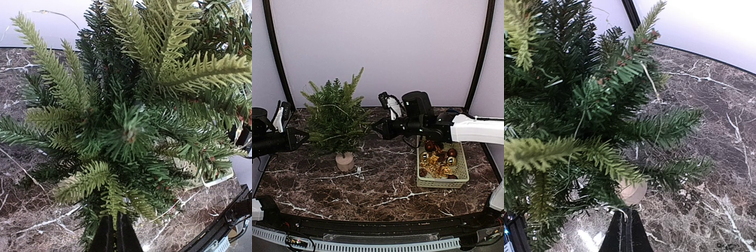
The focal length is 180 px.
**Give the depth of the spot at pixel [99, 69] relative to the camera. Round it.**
Approximately 18cm

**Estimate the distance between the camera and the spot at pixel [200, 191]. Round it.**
Approximately 53cm

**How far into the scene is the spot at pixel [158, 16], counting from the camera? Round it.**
Approximately 8cm

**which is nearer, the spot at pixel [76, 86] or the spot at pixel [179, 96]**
The spot at pixel [179, 96]

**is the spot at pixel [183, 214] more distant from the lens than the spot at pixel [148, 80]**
Yes

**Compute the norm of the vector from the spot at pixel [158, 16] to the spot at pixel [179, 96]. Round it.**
Approximately 5cm

